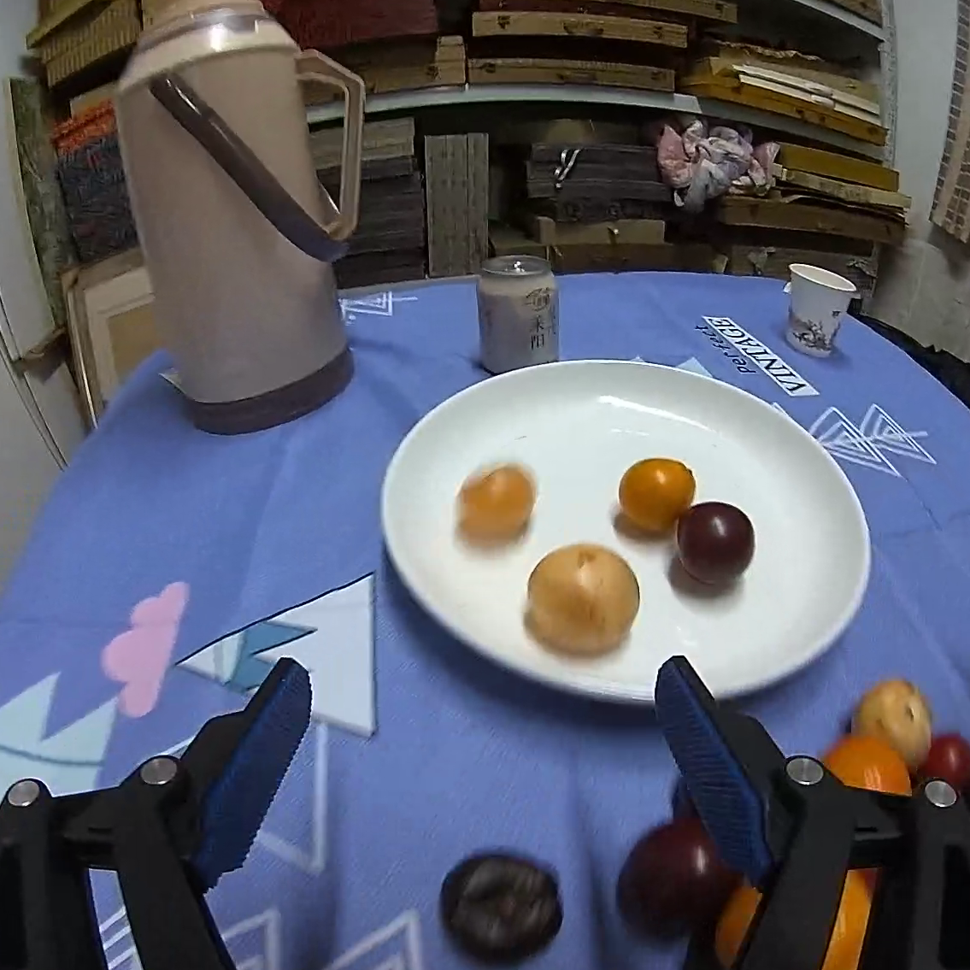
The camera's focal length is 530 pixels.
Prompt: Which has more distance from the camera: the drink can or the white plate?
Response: The drink can

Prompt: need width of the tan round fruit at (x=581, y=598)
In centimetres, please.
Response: 4.4 cm

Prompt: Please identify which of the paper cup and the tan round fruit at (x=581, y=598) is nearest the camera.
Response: The tan round fruit

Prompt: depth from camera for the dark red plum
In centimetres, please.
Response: 21.2 cm

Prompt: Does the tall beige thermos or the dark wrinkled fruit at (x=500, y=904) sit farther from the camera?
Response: The tall beige thermos

